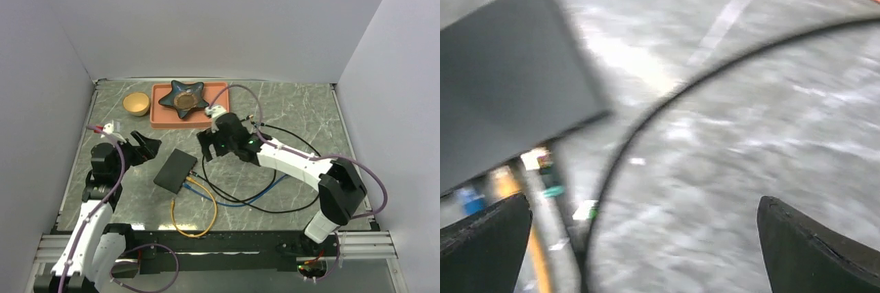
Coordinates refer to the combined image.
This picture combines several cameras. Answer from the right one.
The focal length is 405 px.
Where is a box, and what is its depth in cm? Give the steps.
Position in the image: (475, 108)
Edges: (442, 30), (508, 159)
Span in pixels = √((508 − 442)² + (159 − 30)²) = 145 px
Actual span ≈ 9.8 cm
Distance from the camera = focal length × actual span / span in pixels = 405 × 9.8 / 145 = 27.4 cm
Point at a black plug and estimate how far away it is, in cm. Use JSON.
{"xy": [540, 164], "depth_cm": 27.2}
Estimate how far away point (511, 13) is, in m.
0.26
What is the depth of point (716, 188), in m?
0.28
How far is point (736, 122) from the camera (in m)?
0.27
